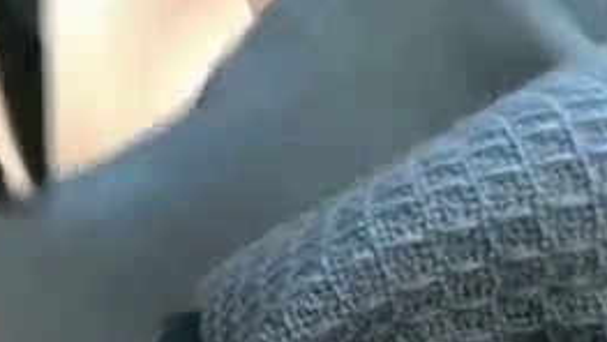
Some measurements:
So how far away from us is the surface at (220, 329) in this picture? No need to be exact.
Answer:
Approximately 3 inches.
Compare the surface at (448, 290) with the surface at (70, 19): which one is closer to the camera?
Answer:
The surface at (448, 290).
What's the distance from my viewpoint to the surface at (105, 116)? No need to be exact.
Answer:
Approximately 9 inches.
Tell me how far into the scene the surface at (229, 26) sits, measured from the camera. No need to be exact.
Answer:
Approximately 9 inches.
